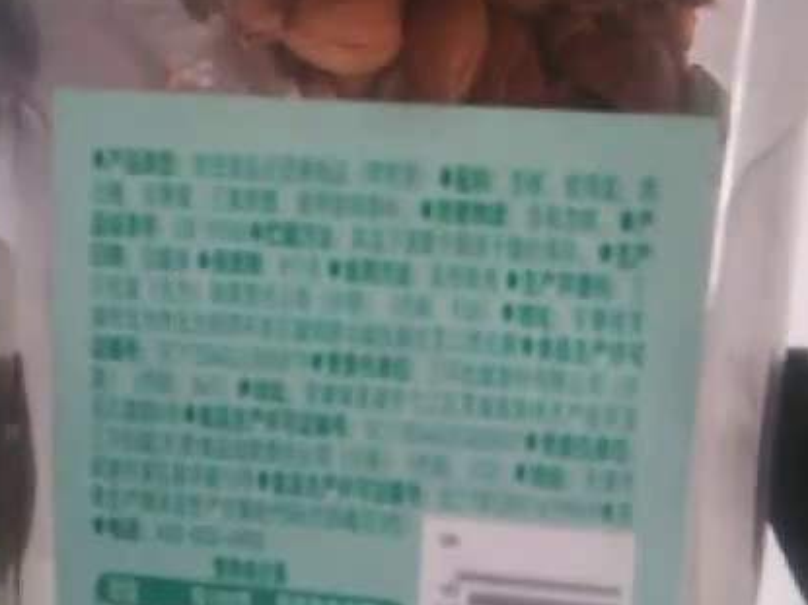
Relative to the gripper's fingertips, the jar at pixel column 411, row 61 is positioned 0.1 cm right, 5.0 cm up and 1.6 cm back.
